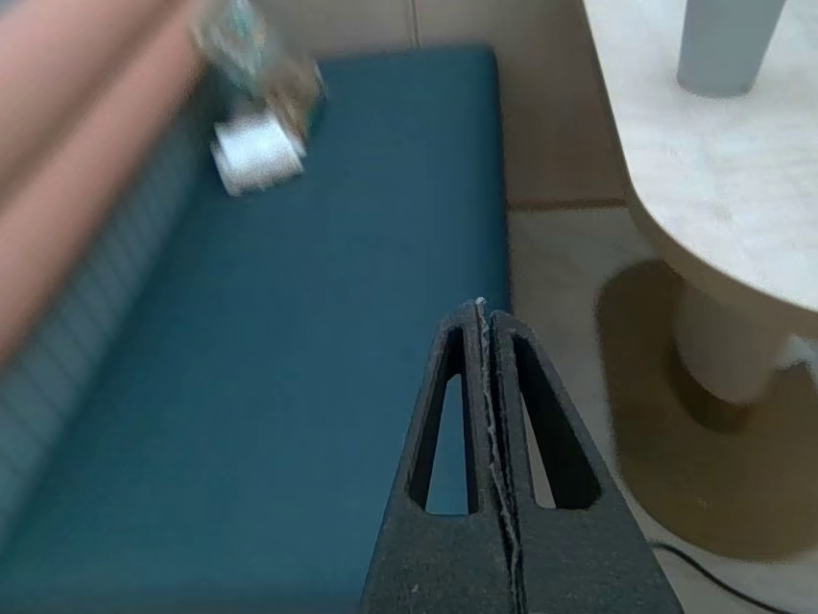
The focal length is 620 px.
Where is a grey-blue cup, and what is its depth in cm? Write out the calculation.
Pixel: (734, 29)
Edge pixels: (682, 39), (766, 49)
Size in the image = √((766 − 682)² + (49 − 39)²) = 85 px
Actual size ≈ 6.1 cm
Depth = focal length × actual size / size in the image = 620 × 6.1 / 85 = 44.5 cm
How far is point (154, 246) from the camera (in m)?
0.894
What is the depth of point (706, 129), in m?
0.455
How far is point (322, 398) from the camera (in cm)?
67.7
